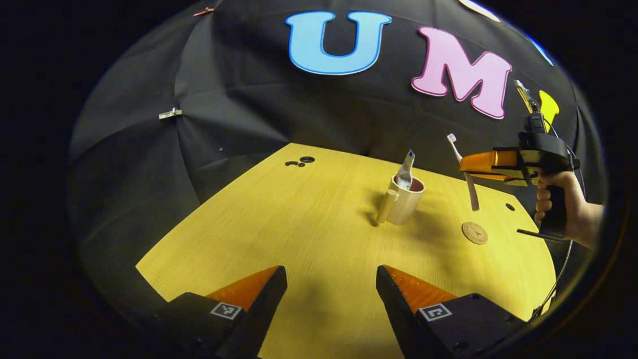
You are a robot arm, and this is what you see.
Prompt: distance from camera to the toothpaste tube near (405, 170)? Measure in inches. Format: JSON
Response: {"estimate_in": 13.3}

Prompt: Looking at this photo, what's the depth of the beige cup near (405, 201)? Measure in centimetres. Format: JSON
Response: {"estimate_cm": 32.9}

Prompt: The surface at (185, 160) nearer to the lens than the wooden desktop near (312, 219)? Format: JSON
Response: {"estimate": false}

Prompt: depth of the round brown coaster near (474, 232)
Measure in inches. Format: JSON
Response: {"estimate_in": 12.4}

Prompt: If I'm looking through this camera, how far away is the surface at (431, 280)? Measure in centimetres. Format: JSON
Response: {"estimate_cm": 22.5}

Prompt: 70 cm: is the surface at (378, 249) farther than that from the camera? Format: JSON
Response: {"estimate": false}

